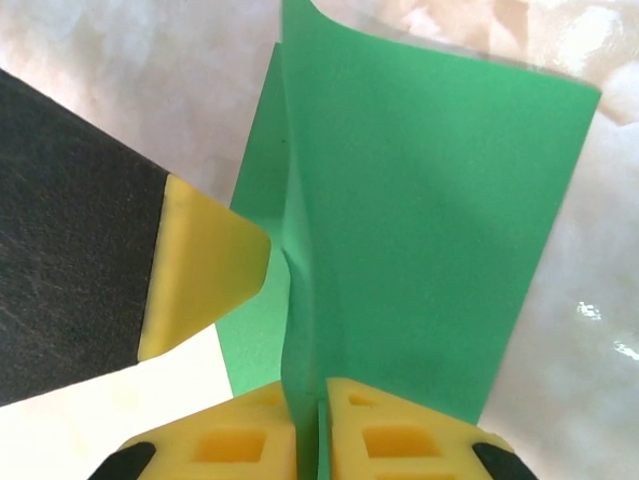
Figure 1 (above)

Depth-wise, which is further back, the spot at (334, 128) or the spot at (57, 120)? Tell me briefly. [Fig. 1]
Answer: The spot at (334, 128) is deeper.
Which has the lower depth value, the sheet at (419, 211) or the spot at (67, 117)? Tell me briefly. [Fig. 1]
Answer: Pretty sure it's the spot at (67, 117).
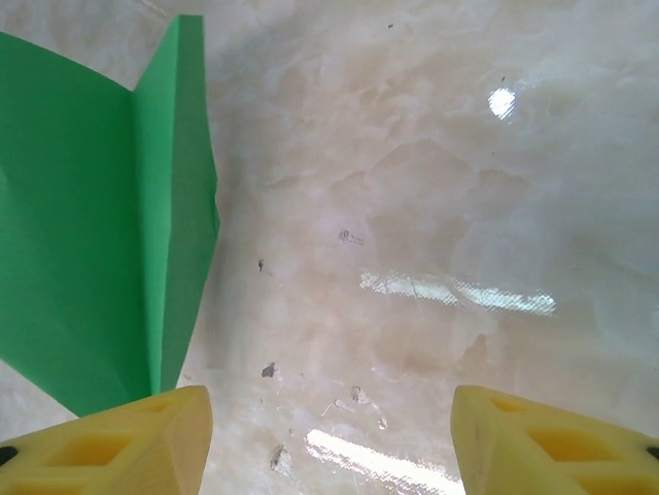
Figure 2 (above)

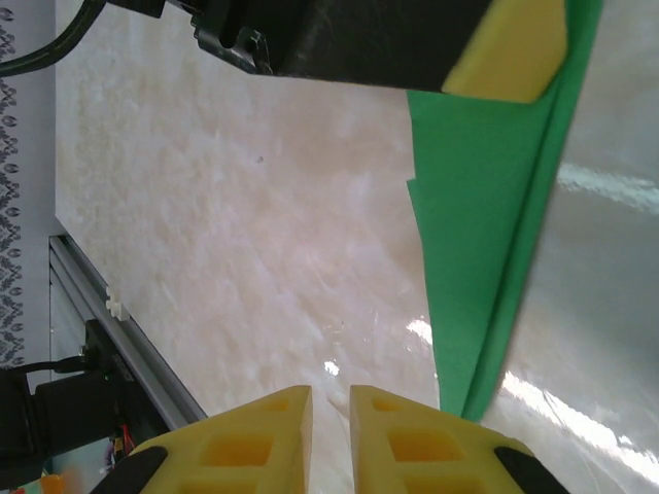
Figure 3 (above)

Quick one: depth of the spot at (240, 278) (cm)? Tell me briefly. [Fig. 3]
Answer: Estimated at 22.7 cm.
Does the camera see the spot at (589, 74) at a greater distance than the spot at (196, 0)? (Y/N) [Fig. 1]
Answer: N
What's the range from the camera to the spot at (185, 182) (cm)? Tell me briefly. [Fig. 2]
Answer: It's about 14.9 cm away.
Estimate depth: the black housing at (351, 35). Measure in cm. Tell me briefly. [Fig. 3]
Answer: It's about 7.9 cm away.
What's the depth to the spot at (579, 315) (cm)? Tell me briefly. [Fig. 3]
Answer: About 11.0 cm.
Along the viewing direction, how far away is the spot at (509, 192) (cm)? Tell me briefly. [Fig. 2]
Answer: Estimated at 15.6 cm.
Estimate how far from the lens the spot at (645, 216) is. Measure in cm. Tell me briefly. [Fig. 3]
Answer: Depth: 9.8 cm.
